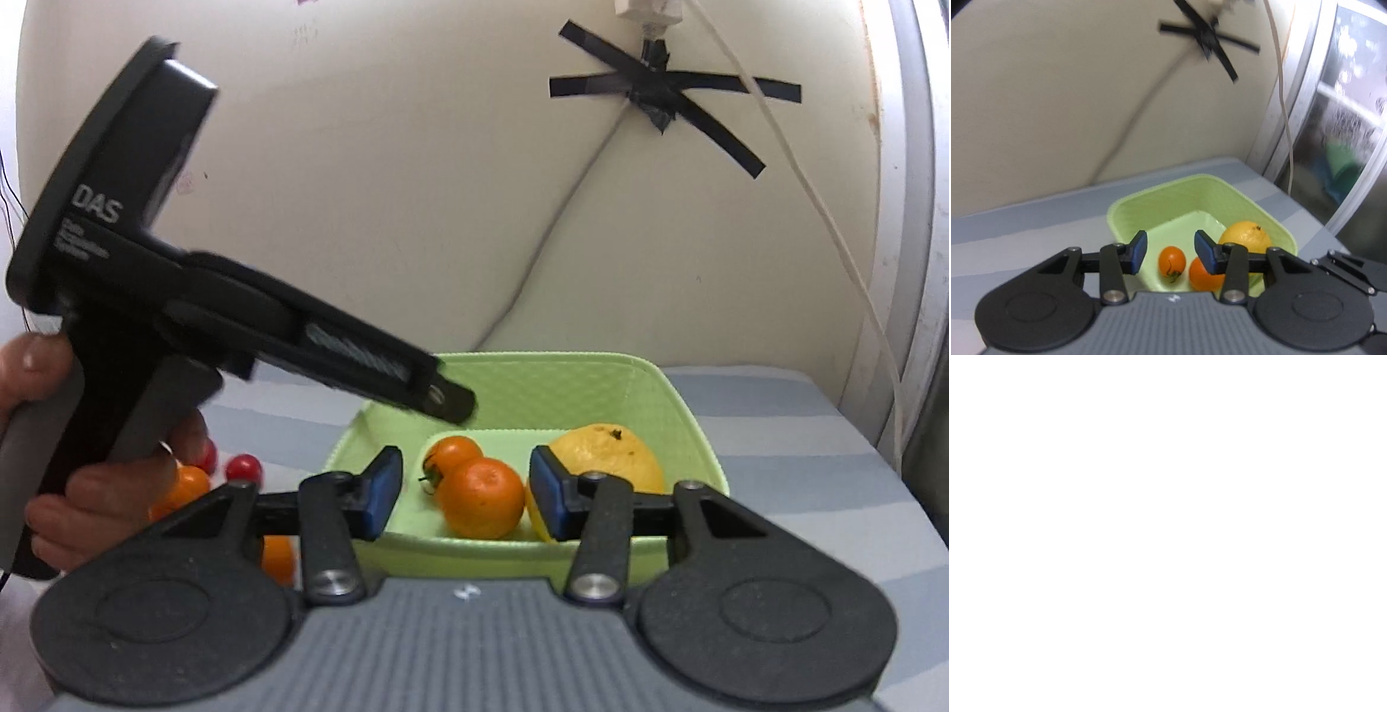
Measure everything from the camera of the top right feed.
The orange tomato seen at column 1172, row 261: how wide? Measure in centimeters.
2.9 cm
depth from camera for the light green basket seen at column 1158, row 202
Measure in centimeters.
24.7 cm
